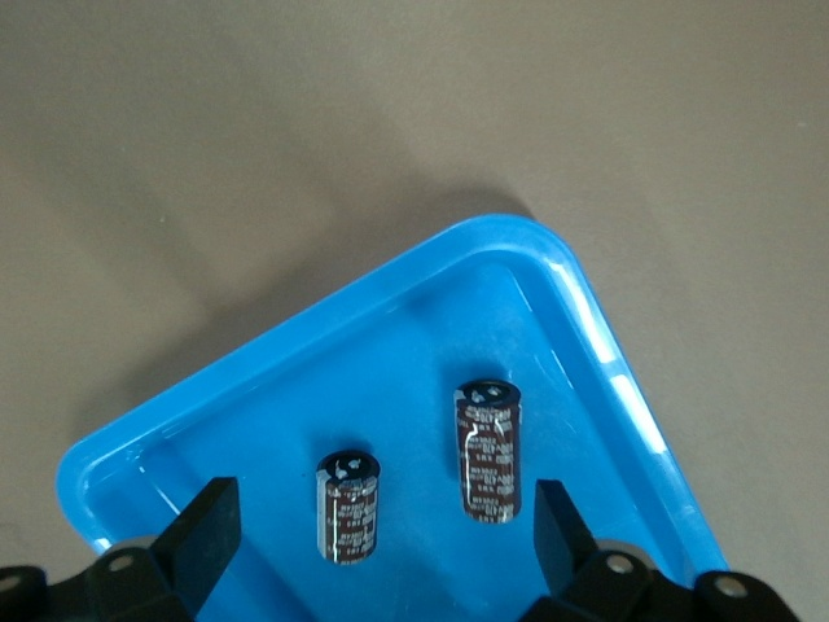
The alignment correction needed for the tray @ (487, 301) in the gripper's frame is 0.041 meters to the right and 0.063 meters up.
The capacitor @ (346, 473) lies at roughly 0.236 meters from the camera.
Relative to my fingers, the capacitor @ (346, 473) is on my left.
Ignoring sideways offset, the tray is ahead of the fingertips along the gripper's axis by 0.069 meters.
